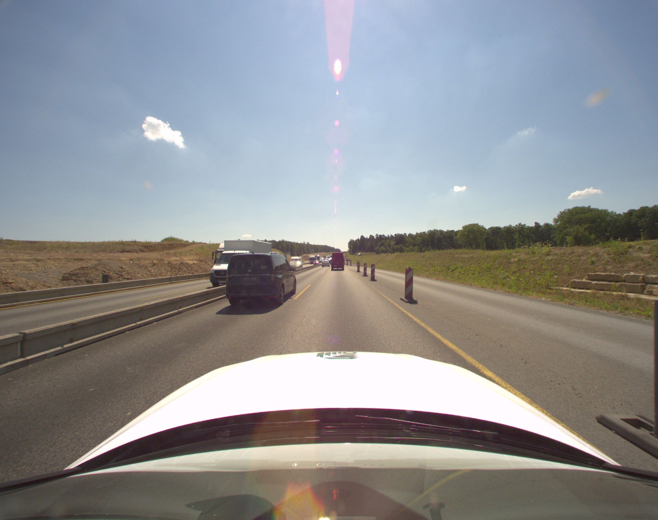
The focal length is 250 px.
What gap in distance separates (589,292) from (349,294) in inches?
404

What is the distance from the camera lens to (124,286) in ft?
44.6

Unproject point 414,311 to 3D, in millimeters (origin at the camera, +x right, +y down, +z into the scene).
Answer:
(2320, 1505, 7067)

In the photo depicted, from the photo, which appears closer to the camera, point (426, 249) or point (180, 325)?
point (180, 325)

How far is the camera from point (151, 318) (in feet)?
20.4

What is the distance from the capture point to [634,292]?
32.3ft

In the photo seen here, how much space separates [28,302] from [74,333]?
853 centimetres

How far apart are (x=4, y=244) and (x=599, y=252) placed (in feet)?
296

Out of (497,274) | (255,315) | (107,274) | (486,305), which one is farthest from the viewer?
(107,274)

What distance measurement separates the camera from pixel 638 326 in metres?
5.37

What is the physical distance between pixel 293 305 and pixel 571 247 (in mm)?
18867

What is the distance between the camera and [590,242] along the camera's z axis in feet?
44.6

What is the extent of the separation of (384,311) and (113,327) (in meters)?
6.46

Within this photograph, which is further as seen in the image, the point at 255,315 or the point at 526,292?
the point at 526,292

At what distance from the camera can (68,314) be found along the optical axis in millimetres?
7365

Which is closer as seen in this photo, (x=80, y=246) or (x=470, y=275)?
(x=470, y=275)

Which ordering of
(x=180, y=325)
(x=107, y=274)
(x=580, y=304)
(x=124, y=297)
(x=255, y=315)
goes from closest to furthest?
1. (x=180, y=325)
2. (x=255, y=315)
3. (x=580, y=304)
4. (x=124, y=297)
5. (x=107, y=274)

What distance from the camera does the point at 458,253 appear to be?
1087 inches

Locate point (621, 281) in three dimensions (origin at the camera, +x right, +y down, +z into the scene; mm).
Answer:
(12096, 973, 10332)

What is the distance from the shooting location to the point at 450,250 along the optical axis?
31220 millimetres

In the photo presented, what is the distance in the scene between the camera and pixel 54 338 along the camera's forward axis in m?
4.16

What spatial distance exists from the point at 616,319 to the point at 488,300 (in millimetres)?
3147

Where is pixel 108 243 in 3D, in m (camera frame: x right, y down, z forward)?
(-58.01, -3.89, 63.35)
